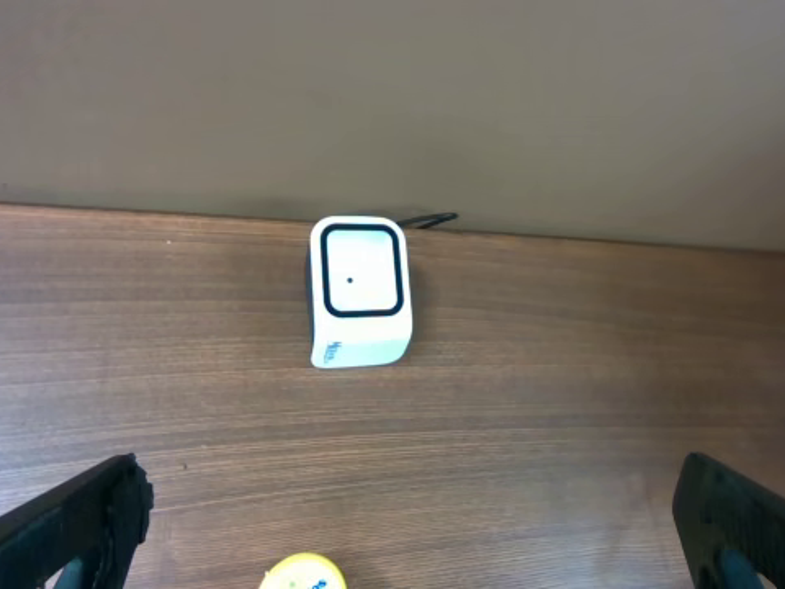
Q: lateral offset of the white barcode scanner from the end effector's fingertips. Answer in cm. 4.8 centimeters to the left
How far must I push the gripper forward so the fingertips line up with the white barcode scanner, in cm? approximately 36.1 centimeters
